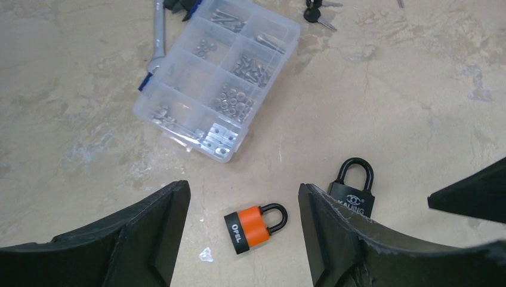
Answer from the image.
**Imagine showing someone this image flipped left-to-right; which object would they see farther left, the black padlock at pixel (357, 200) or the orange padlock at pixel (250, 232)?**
the black padlock

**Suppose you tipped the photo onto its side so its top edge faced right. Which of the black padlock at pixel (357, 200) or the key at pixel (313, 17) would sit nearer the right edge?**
the key

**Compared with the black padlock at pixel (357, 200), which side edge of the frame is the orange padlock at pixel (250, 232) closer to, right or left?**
left

